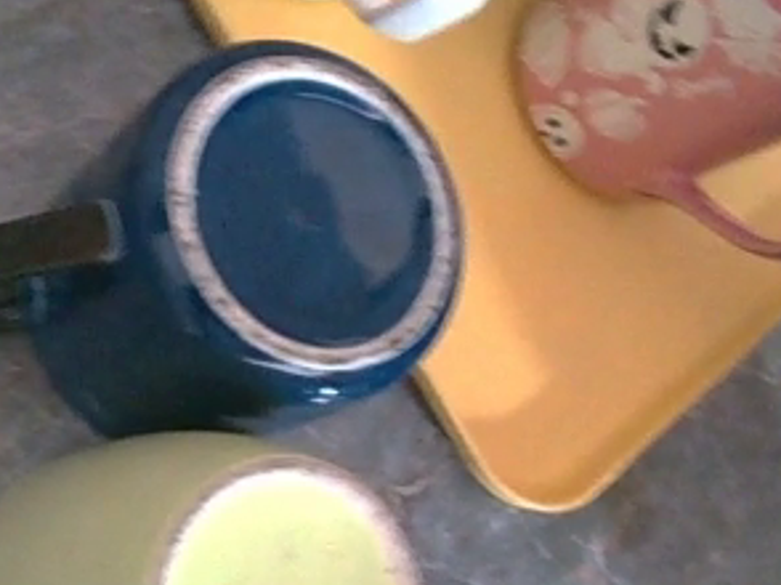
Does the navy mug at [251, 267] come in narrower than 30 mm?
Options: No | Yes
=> No
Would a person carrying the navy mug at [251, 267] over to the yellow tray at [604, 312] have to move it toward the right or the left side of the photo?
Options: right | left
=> right
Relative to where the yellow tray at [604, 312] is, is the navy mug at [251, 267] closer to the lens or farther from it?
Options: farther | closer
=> closer
